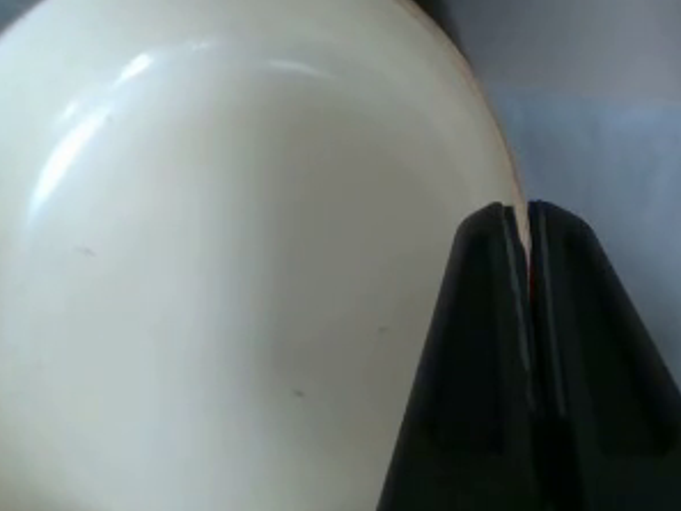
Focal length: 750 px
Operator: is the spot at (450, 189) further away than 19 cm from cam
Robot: no
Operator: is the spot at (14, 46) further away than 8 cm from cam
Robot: yes
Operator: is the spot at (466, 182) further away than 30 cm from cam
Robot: no
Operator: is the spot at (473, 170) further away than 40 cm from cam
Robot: no
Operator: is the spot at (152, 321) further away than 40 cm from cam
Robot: no
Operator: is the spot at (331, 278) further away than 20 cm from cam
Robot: no
